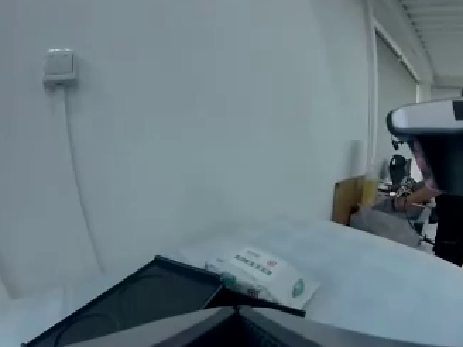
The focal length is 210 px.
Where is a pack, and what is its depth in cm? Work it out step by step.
Pixel: (263, 272)
Opposite edges: (213, 255), (312, 295)
Span in the image = sqrt((312 - 213)**2 + (295 - 255)**2) = 107 px
Physical span ~ 19.0 cm
Distance from the camera = focal length * physical span / span in the image = 210 * 19.0 / 107 = 37.3 cm
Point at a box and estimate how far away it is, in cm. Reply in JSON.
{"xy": [115, 305], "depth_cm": 26.0}
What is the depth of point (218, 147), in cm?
73.0
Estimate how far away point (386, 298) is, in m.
0.306
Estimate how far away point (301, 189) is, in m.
1.077
